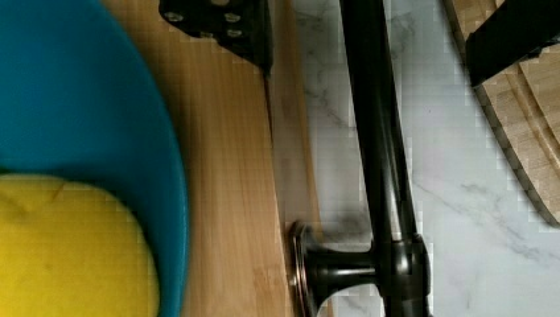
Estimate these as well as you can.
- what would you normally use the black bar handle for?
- pulling open a drawer or door
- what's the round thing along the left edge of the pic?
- It's a blue dish, only partly in view.
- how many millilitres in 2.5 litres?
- There are 2500 millilitres in 2.5 litres.
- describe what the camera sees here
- A close view of a wooden surface with a black bar handle, a blue dish with a yellow object on the left, and a white marbled surface with part of a wooden board on the right.
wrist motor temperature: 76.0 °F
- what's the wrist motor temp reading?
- The wrist motor temperature is 76.0 °F.
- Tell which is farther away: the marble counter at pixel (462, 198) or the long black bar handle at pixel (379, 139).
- The marble counter.
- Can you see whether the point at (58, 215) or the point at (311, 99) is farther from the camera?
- The point at (311, 99).
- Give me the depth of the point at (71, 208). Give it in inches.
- Roughly 4.9 in.
